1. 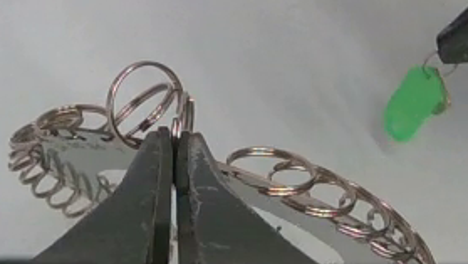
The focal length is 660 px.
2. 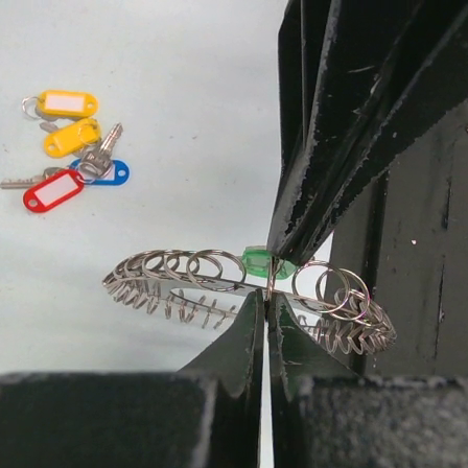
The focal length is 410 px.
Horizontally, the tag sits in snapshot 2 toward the left.
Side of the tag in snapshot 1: right.
